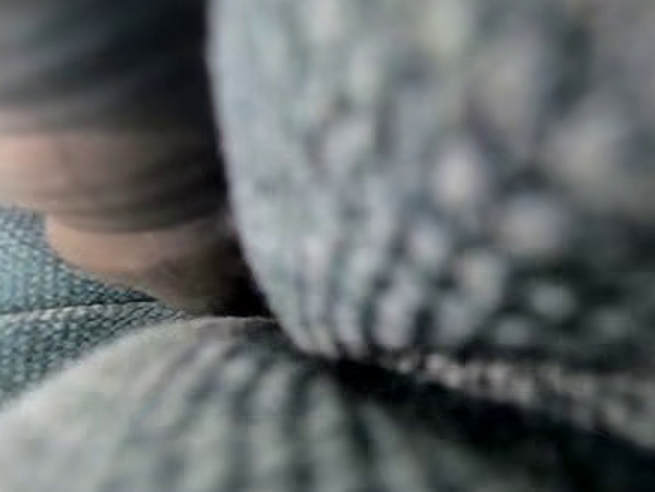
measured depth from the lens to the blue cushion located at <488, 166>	3.7 centimetres
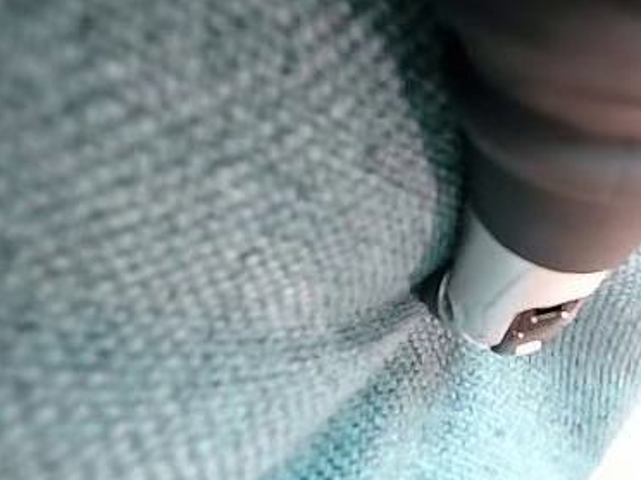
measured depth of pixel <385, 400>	9.1 centimetres
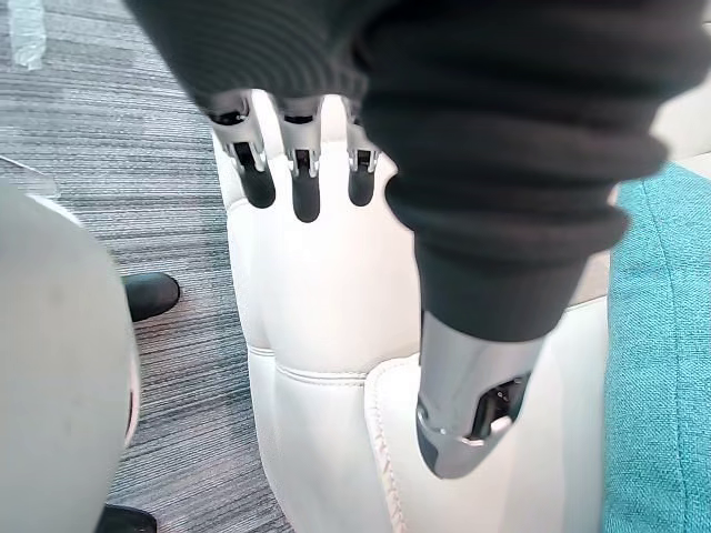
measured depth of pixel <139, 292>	48.8 centimetres
